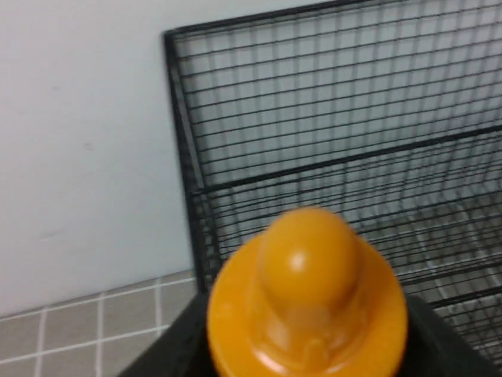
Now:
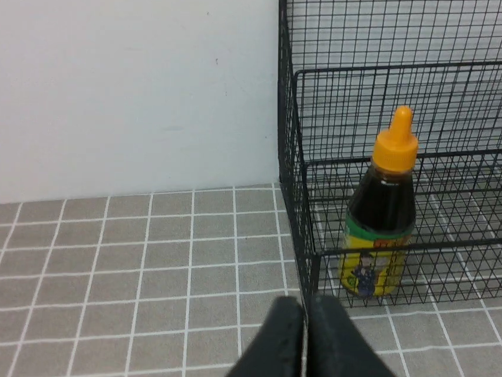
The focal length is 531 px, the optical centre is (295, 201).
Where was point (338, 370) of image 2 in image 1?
on the gripper
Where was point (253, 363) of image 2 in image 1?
on the gripper
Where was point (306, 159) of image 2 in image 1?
hidden
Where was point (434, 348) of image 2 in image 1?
out of view
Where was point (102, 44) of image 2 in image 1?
out of view
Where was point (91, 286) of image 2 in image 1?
out of view
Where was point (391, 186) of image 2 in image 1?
out of view
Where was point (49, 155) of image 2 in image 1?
out of view
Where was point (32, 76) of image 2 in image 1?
out of view
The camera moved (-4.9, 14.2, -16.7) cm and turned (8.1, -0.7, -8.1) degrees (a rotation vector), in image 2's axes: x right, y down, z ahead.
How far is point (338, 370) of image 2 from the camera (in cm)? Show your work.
Match in image 1: it moves with the camera, so can't triangulate
Depth ≈ 8.3 cm
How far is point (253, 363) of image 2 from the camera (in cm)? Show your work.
Match in image 1: it moves with the camera, so can't triangulate
Depth ≈ 8.6 cm
